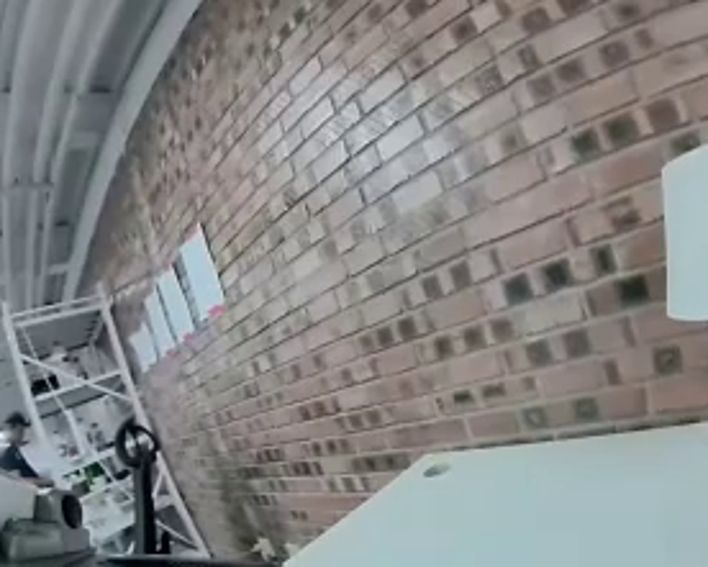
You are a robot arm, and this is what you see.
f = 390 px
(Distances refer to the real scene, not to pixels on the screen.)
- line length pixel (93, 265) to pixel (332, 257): 2.415 metres
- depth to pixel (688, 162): 0.303 metres
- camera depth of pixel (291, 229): 1.047 metres
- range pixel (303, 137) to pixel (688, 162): 0.844 metres
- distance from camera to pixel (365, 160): 0.860 metres
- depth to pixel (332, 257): 0.953 metres
